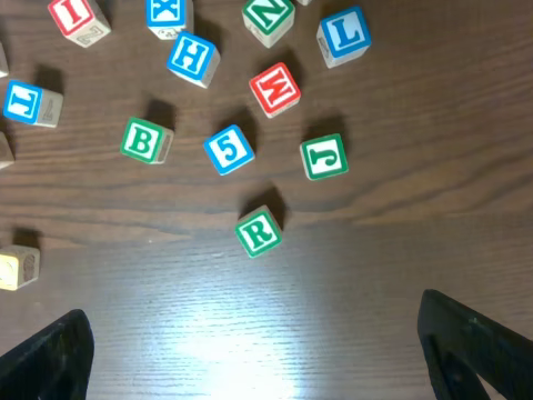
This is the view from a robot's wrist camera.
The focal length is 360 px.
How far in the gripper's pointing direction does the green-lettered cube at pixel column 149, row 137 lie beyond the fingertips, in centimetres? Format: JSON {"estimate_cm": 20.8}
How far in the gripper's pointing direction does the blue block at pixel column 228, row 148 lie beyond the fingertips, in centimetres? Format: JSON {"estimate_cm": 20.0}
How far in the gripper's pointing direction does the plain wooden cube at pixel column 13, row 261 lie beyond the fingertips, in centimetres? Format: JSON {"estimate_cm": 18.6}
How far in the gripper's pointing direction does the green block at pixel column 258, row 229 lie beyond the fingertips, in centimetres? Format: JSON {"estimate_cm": 17.8}
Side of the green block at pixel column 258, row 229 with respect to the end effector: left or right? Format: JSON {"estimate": "right"}
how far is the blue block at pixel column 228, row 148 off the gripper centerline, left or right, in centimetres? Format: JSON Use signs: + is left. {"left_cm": 1.3}
